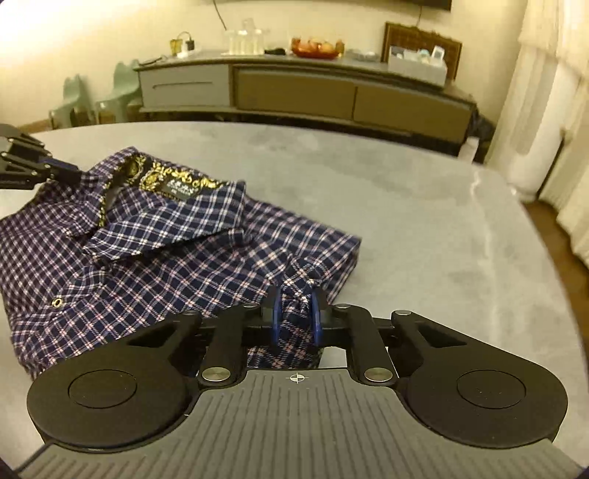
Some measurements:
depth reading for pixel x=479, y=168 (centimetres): 35.8
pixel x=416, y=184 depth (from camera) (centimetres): 30.4
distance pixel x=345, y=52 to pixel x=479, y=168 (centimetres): 121.8
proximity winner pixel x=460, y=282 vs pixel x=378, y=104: pixel x=460, y=282
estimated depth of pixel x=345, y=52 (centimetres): 120.5
